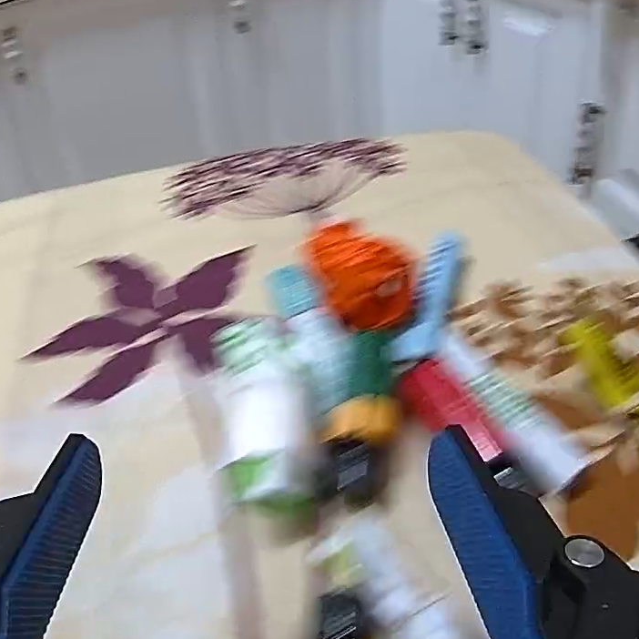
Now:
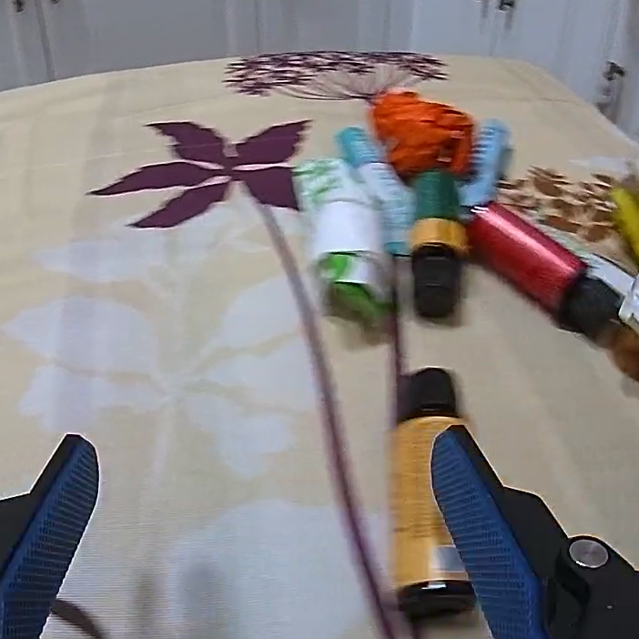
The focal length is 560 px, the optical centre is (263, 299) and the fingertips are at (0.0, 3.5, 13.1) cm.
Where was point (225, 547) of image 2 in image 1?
out of view
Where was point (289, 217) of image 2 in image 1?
[220, 383]
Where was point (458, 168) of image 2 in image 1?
[397, 315]
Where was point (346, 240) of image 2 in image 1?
[257, 440]
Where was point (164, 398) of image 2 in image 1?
[89, 602]
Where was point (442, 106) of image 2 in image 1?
[377, 243]
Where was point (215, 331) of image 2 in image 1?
[139, 529]
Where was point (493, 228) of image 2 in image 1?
[431, 391]
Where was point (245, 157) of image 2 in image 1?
[182, 301]
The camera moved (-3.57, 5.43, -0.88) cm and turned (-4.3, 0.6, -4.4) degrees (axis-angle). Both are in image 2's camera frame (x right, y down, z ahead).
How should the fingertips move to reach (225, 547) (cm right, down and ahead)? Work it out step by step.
In image 1: out of view, so can't triangulate
Estimated depth ≈ 14.3 cm
Right of the camera ≈ -1.0 cm
Down from the camera ≈ 6.8 cm
From the fingertips = (right, down, depth) − fingertips = (-1.0, 6.8, 14.3) − (0.0, 3.5, 13.1) = (-1.0, 3.3, 1.2) cm
Between the fingers? no
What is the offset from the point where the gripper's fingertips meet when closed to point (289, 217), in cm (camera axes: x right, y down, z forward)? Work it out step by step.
In image 1: (220, 383)
Lens distortion: small
Corrected for the turn = (220, 383) rotated by (4.3, -0.6, 4.4) degrees = (210, 337)
Parallax in y = 337 − 217 = 120 px
Pixels from centre = 337 − 299 = 38 px
Depth = (focal length × move down − pixels from centre × move ahead) / parallax = (560 × 5.43 − 38 × (-0.88)) / 120 = (3040.8 − (-33.44)) / 120 = 3074.24 / 120 = 25.6 cm
Right of the camera = (x − centre x) × depth / focal length = (289 − 263) × 25.6 / 560 = 1.2 cm
Down from the camera = (y − centre y) × depth / focal length = (217 − 299) × 25.6 / 560 = -3.7 cm
From the fingertips = (right, down, depth) − fingertips = (1.2, -3.7, 25.6) − (0.0, 3.5, 13.1) = (1.2, -7.2, 12.5) cm
Between the fingers? no
